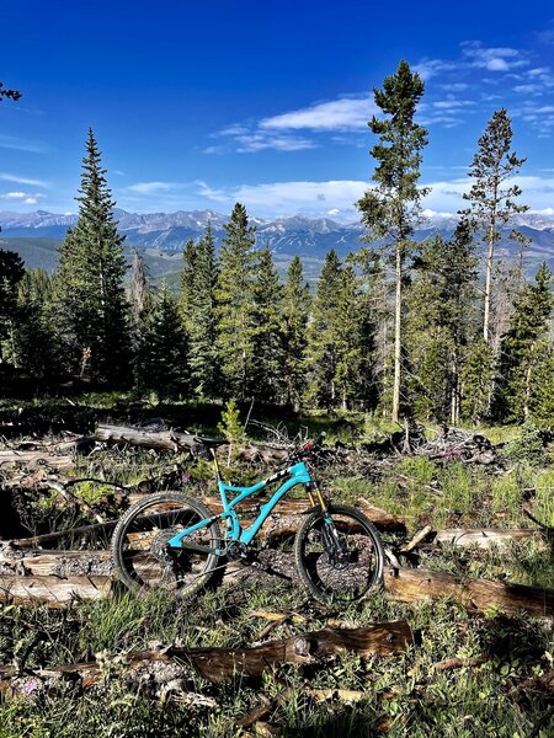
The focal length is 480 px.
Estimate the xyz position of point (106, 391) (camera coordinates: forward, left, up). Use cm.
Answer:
(2553, 902, -121)

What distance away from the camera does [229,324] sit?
37.5m

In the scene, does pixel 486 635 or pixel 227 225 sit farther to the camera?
pixel 227 225

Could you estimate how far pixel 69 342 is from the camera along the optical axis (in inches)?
1938

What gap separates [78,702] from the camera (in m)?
2.70

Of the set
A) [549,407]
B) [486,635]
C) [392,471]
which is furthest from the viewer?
[549,407]

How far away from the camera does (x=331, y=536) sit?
4410mm

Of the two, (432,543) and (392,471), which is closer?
(432,543)

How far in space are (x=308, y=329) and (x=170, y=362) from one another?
19.1 meters

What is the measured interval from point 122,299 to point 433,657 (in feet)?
146

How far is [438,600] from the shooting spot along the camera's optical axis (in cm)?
419

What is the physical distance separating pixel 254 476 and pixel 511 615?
4.37 meters

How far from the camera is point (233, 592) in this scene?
4.39 m

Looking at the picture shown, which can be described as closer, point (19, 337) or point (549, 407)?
point (549, 407)

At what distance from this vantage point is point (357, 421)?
92.9 feet

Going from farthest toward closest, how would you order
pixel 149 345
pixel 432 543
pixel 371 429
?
1. pixel 149 345
2. pixel 371 429
3. pixel 432 543

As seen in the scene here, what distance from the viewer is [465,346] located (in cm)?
3978

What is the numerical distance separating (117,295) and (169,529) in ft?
141

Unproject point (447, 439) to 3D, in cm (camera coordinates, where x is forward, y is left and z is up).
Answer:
(1048, -371, -154)

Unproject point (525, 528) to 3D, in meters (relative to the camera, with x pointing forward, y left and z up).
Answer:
(5.85, -3.01, -1.93)

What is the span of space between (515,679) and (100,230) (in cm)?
4731

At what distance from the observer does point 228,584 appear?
444 cm

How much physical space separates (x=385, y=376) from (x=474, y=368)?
24.7 feet
